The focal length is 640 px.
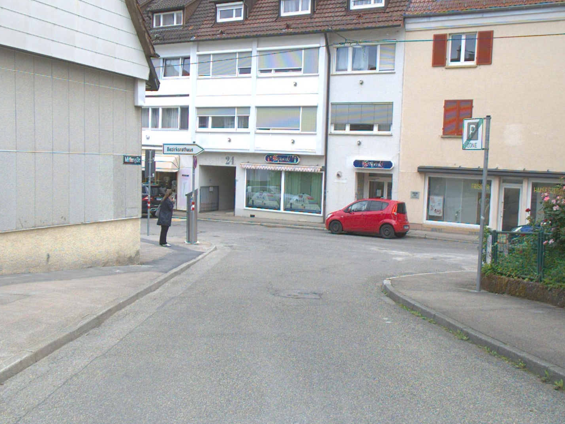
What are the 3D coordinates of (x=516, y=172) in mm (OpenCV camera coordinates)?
(9919, -1594, 27265)

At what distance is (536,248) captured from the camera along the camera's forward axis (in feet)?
36.3

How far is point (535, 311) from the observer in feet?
30.2

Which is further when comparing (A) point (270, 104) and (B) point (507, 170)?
(A) point (270, 104)

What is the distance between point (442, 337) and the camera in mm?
8209

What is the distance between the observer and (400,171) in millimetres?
30070

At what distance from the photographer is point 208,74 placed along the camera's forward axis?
115 feet

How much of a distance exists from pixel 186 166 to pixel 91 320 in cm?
2918

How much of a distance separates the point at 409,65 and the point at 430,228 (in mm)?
7291

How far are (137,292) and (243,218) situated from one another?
24.5m

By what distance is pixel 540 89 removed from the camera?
26816 millimetres

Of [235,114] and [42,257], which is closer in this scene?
[42,257]

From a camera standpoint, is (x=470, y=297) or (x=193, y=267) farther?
(x=193, y=267)

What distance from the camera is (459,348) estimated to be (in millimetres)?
7439

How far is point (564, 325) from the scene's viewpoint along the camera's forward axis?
8.22 metres

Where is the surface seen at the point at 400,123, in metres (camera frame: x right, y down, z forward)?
(5.51, -3.93, 29.98)

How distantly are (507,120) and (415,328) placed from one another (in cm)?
2116

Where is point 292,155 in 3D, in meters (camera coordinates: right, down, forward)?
(0.51, -2.77, 32.56)

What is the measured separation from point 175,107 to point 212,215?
6.34m

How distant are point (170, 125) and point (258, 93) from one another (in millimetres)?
6532

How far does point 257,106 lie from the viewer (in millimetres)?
33300

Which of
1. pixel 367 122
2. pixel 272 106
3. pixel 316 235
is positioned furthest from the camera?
pixel 272 106

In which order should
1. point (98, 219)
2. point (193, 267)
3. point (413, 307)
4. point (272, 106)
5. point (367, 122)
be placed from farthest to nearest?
point (272, 106), point (367, 122), point (193, 267), point (98, 219), point (413, 307)
